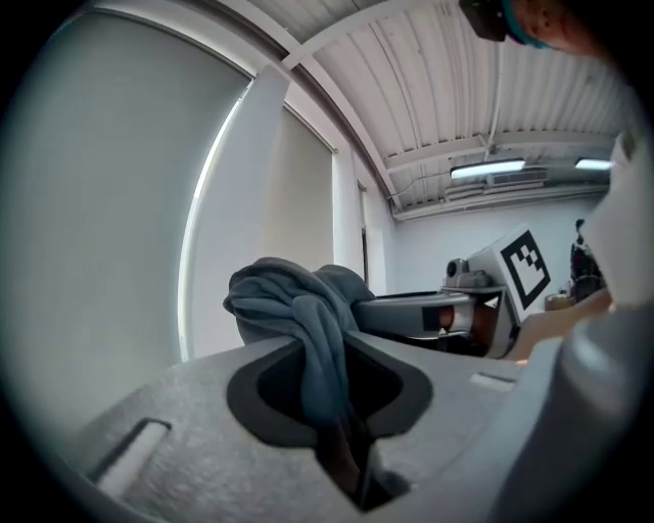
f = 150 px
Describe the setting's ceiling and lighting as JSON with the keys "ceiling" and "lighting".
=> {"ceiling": "white, ridged, with exposed beams", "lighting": "bright overhead light fixtures"}
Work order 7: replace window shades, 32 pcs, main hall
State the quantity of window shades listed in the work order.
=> 32 pcs
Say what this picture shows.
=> A fisheye view from a gripper shows a bunched blue-grey fabric item in front of it, in a room with tall shaded windows, a white beamed ceiling and a black-and-white square marker on a piece of equipment.
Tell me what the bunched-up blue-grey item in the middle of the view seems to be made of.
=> It seems to be made of soft fabric.
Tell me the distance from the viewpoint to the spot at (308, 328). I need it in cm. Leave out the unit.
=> 9
